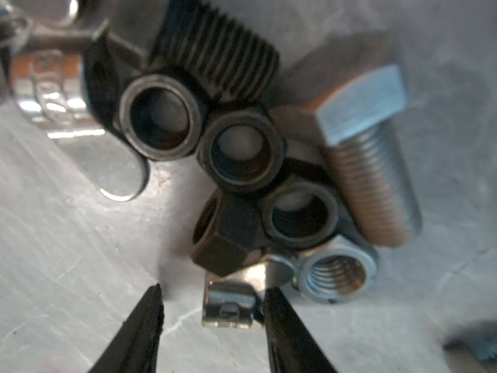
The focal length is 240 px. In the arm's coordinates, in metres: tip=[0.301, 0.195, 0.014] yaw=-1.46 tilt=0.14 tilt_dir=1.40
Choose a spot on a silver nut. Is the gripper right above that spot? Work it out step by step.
Silver nut: pixel (339, 266)
Spot straight below the gripper: (211, 289)
Offset right in the image ≈ 0.041 m
Offset up in the image ≈ 0.027 m
Image right, in the arm's axes = (cos(yaw), sin(yaw)) = (cos(-1.46), sin(-1.46)) = (0.111, -0.994)
Image up, in the arm's axes = (-sin(yaw), cos(yaw)) = (0.994, 0.111)
Move = offset right × image right + offset up × image up = 0.041 × (0.111, -0.994) + 0.027 × (0.994, 0.111) = (0.031, -0.038) m
Goal = tip + move = (0.301, 0.195) + (0.031, -0.038) = (0.332, 0.157) m
Length of the move = √(0.031² + (-0.038)²) = 0.049 m
Lined up (within 0.02 m)? 0.049 ≥ 0.02, so no
